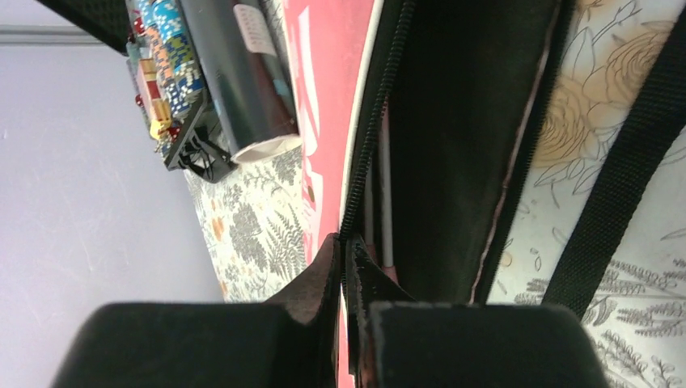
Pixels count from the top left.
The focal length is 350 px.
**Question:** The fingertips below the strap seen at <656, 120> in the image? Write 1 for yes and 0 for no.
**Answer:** 1

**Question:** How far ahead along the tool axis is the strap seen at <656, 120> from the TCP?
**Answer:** 2.3 centimetres

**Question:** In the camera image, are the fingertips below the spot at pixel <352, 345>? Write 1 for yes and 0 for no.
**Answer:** 0

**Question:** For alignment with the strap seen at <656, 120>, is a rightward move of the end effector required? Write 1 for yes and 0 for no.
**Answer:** 1

